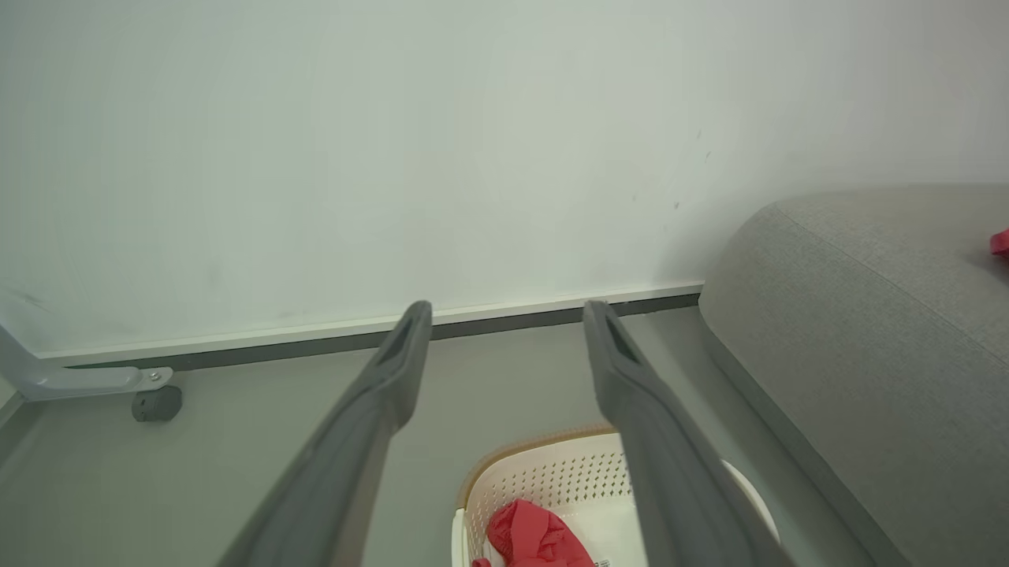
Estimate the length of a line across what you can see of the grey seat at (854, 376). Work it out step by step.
True size: about 44.2 cm
Edges: (854, 193), (854, 531)
Apparent size = 531 - 193 = 338 px
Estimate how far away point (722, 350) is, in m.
0.61
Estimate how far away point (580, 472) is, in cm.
47.4
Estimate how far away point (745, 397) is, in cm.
59.6
